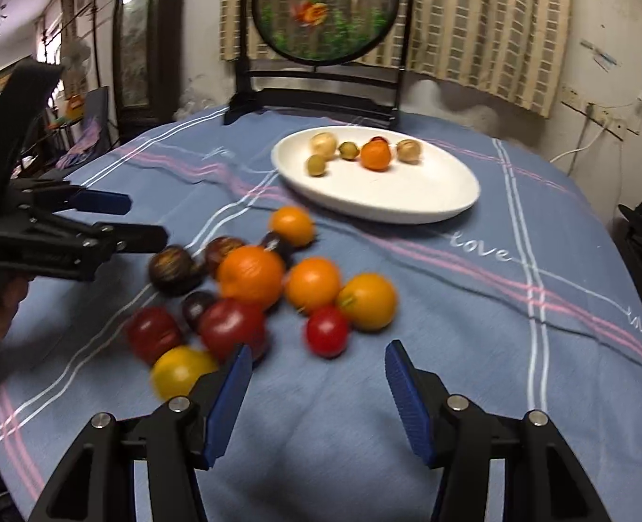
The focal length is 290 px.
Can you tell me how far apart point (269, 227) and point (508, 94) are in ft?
3.103

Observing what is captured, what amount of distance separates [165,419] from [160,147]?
1.644ft

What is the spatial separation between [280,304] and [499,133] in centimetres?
114.5

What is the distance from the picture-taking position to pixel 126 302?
0.195m

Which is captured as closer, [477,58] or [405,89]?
[477,58]

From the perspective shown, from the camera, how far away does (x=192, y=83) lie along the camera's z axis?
1.337 meters

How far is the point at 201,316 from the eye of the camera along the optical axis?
17.2 cm

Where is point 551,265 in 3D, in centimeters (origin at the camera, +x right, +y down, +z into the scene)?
(25.0, 0.2, 24.0)

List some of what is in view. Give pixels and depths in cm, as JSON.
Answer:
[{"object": "black stand", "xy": [316, 104], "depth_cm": 53.3}, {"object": "white plate", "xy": [395, 192], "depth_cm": 32.7}, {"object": "red fruit", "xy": [327, 331], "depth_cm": 16.7}, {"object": "big orange", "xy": [251, 275], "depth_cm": 17.8}]

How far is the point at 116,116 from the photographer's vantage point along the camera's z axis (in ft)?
4.733

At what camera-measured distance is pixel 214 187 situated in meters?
0.306

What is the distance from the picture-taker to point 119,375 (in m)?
0.148

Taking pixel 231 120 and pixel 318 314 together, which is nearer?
pixel 318 314

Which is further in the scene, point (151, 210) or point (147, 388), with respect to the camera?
point (151, 210)

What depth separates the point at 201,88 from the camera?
134.2 centimetres

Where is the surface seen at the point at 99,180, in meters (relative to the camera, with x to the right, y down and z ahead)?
(-0.356, -0.134, 0.353)

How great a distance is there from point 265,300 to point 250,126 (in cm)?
44.4

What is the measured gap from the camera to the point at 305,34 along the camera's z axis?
1.447 ft
